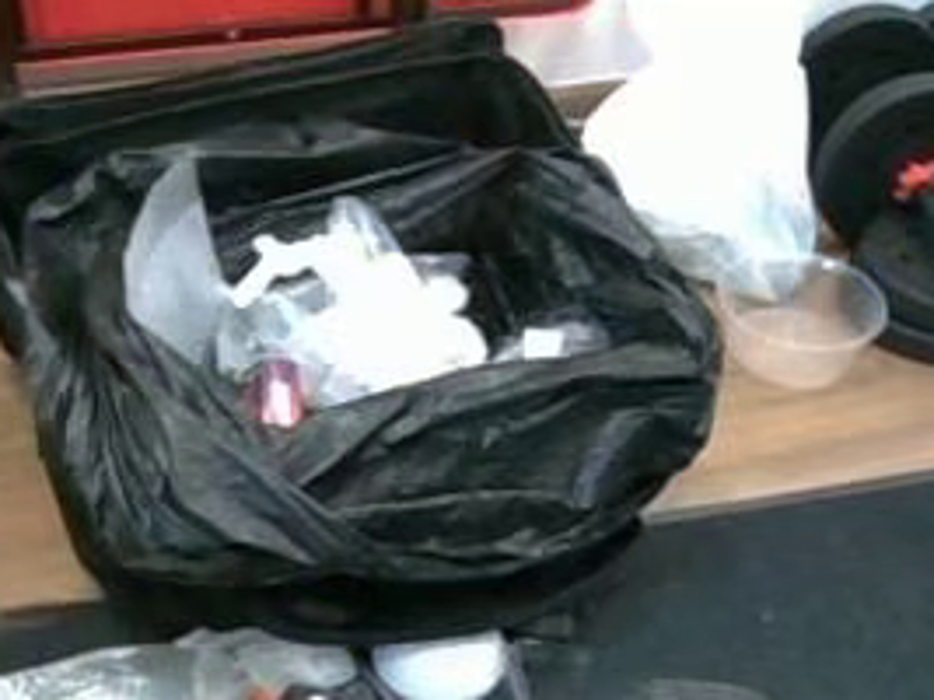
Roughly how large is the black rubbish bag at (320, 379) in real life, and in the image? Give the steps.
True size ≈ 45.7 cm
Edges: (29, 379), (715, 379)
Size in pixels = 715 - 29 = 686 px
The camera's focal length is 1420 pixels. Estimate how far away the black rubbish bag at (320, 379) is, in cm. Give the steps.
Distance from the camera = focal length × true size / size in pixels = 1420 × 45.7 / 686 = 94.6 cm
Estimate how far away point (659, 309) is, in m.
1.01
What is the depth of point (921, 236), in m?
1.36
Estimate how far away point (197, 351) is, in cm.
99.4
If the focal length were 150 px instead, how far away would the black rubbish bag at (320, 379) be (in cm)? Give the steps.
Distance from the camera = focal length × true size / size in pixels = 150 × 45.7 / 686 = 10.0 cm
